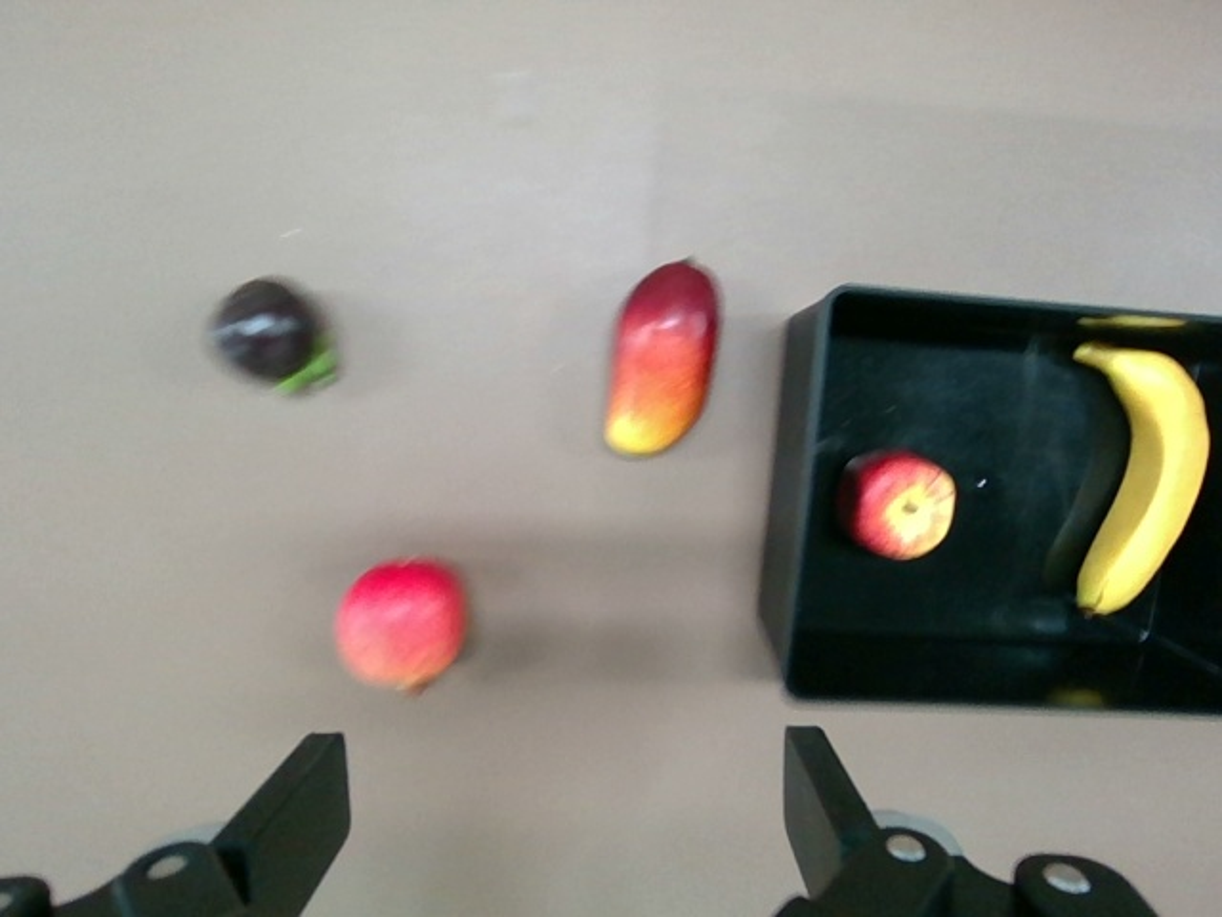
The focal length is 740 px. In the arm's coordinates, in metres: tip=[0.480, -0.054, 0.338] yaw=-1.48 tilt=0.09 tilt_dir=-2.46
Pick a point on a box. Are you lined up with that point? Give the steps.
Box: at (793, 514)
Going straight down, the gripper lands at: (574, 475)
Offset right in the image ≈ 0.129 m
Offset up in the image ≈ -0.015 m
Image right, in the arm's axes = (cos(yaw), sin(yaw)) = (cos(-1.48), sin(-1.48)) = (0.091, -0.996)
Image up, in the arm's axes = (-sin(yaw), cos(yaw)) = (0.996, 0.091)
Move = offset right × image right + offset up × image up = 0.129 × (0.091, -0.996) + (-0.015) × (0.996, 0.091) = (-0.003, -0.130) m
Goal = tip + move = (0.480, -0.054) + (-0.003, -0.130) = (0.477, -0.184) m
Distance to move = √((-0.003)² + (-0.130)²) = 0.130 m
Lined up (within 0.02 m)? 0.130 ≥ 0.02, so no
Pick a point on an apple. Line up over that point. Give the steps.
Apple: at (900, 505)
Going straight down, the gripper lands at: (574, 475)
Offset right in the image ≈ 0.201 m
Offset up in the image ≈ -0.014 m
Image right, in the arm's axes = (cos(yaw), sin(yaw)) = (cos(-1.48), sin(-1.48)) = (0.091, -0.996)
Image up, in the arm's axes = (-sin(yaw), cos(yaw)) = (0.996, 0.091)
Move = offset right × image right + offset up × image up = 0.201 × (0.091, -0.996) + (-0.014) × (0.996, 0.091) = (0.004, -0.201) m
Goal = tip + move = (0.480, -0.054) + (0.004, -0.201) = (0.484, -0.255) m
Distance to move = √(0.004² + (-0.201)²) = 0.201 m
Already lined up (within 0.02 m)? 0.201 ≥ 0.02, so no
